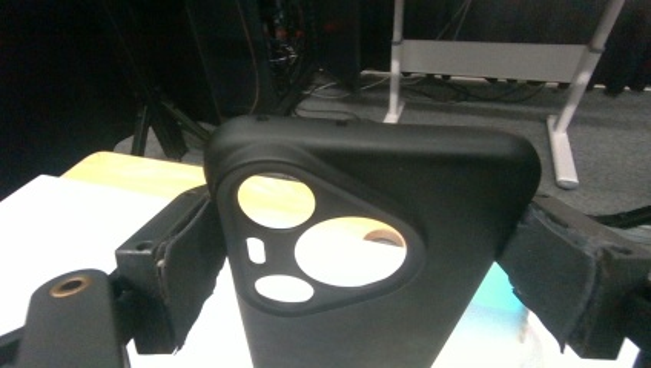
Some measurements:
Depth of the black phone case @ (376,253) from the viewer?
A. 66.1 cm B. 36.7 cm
B. 36.7 cm
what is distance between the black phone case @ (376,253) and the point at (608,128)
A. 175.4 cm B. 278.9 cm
A. 175.4 cm
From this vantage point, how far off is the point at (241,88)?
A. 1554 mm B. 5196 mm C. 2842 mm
A. 1554 mm
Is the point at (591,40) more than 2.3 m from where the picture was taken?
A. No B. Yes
A. No
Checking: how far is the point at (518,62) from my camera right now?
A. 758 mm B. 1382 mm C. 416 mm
B. 1382 mm
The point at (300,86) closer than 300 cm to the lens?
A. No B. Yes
B. Yes
